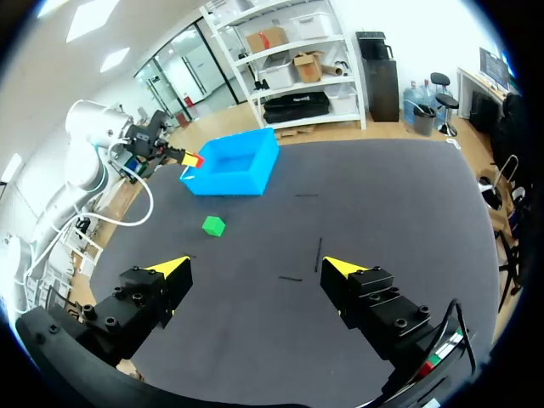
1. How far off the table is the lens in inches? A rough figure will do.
~10 in
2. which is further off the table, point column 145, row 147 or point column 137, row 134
point column 137, row 134
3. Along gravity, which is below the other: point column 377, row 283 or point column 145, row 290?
point column 377, row 283
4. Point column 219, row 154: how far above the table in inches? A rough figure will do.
~1 in
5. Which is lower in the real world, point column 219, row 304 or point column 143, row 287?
point column 219, row 304
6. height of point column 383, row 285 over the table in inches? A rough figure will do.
~7 in
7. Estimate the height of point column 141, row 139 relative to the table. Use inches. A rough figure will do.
~9 in
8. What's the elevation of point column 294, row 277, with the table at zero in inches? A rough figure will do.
~0 in
